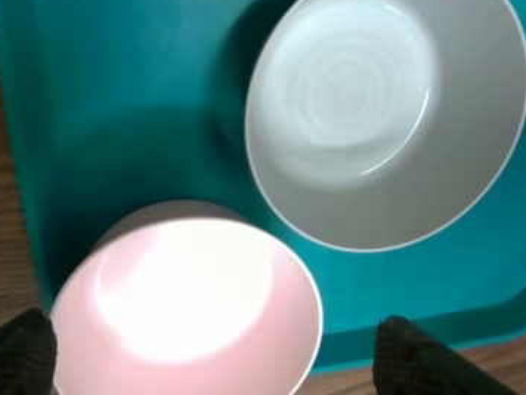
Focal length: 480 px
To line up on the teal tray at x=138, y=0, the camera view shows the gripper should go up.
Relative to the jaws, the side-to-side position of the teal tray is 3.3 centimetres to the left.
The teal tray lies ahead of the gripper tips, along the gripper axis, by 14.3 centimetres.
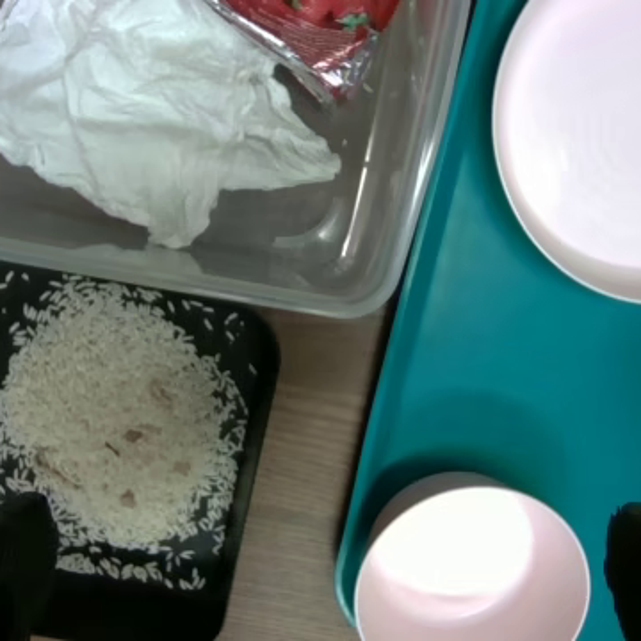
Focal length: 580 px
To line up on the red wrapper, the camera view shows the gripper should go up.
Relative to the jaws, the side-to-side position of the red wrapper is 0.7 centimetres to the left.
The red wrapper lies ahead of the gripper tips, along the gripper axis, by 21.6 centimetres.
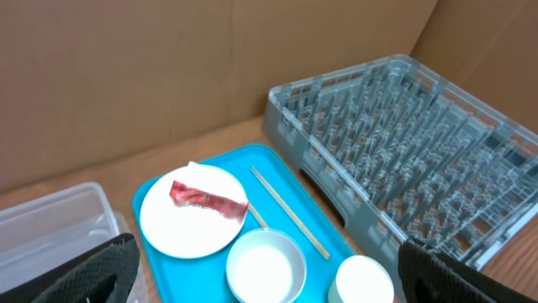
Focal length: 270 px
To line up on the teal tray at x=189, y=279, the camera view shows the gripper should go down.
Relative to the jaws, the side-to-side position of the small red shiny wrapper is 14.0 centimetres to the left.
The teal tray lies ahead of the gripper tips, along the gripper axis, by 22.7 centimetres.
